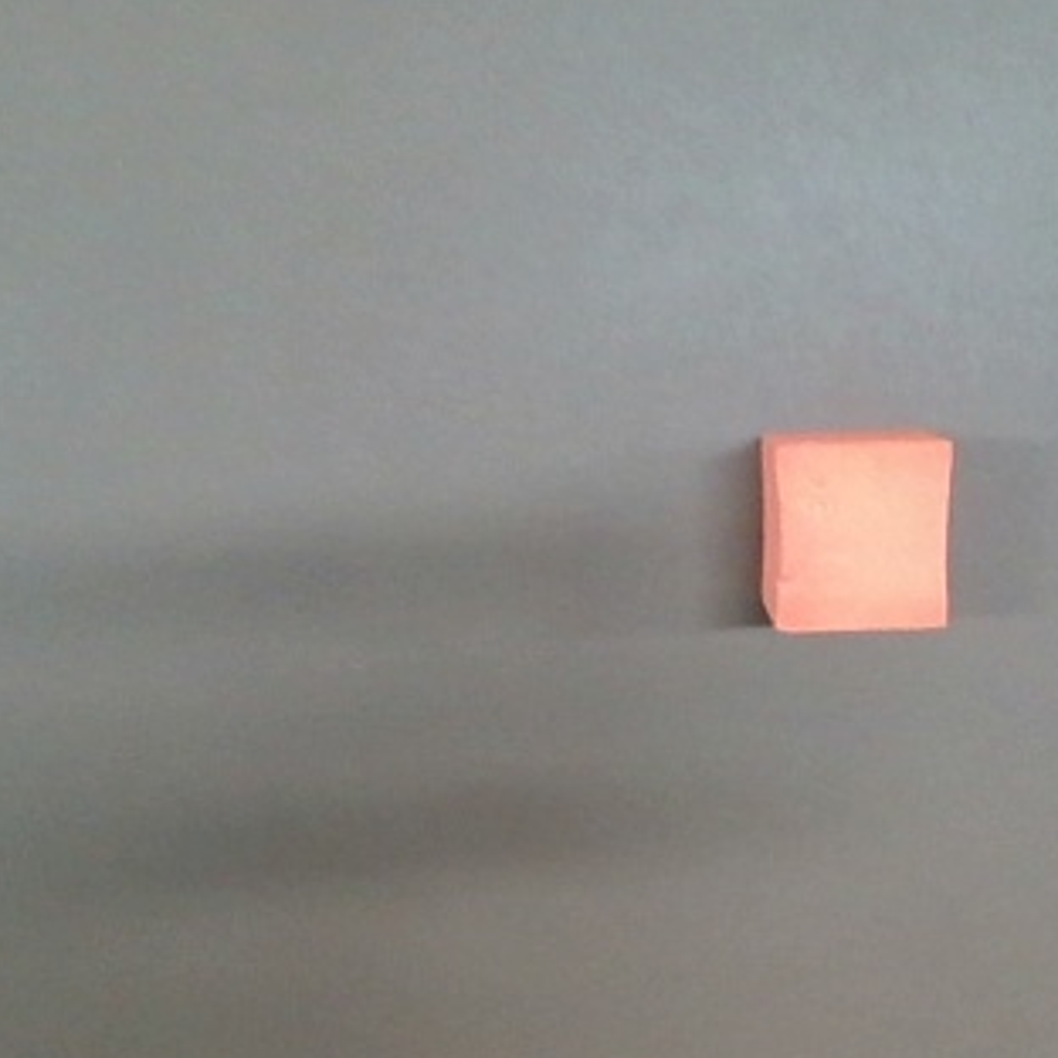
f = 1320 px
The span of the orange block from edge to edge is 2.6 in.
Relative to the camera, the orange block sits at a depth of 17.5 in.
